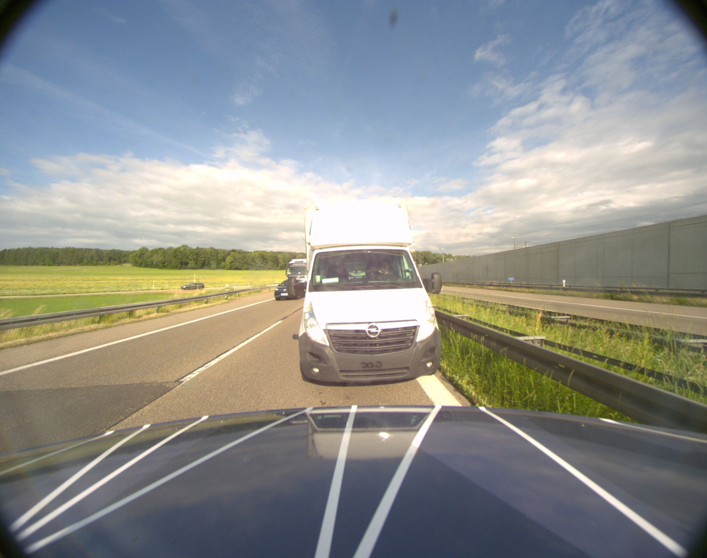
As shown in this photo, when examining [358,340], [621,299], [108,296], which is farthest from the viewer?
[108,296]

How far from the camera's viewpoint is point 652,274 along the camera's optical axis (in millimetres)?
20364

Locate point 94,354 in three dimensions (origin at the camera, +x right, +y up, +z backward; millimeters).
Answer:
(-6550, -1843, -6252)

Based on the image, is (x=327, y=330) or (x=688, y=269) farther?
(x=688, y=269)

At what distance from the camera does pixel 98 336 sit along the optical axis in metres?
8.52

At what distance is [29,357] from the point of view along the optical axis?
6168 mm

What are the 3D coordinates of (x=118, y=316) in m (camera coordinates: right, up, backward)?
(-10.02, -1.46, -10.54)

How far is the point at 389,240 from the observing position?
170 inches

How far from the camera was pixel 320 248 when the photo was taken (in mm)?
4323

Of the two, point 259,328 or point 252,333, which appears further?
point 259,328

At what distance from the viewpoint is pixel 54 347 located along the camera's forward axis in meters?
7.11

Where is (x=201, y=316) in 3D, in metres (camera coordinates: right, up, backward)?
(-7.70, -1.75, -12.49)

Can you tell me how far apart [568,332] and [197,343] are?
29.1 feet

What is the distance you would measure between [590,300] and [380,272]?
21.4 m

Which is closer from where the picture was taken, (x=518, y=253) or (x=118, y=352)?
(x=118, y=352)

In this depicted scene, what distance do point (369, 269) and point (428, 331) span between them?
2134mm

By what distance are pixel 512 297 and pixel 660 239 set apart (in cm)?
1209

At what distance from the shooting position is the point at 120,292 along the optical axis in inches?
1853

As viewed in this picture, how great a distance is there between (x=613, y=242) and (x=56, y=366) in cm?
3606

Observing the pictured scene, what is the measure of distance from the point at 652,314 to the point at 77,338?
2244 centimetres

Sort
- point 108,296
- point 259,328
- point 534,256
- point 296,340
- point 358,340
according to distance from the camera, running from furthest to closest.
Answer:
point 108,296
point 534,256
point 259,328
point 296,340
point 358,340

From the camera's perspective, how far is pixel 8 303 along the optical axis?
111ft

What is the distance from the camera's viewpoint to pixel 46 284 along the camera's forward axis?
248 ft
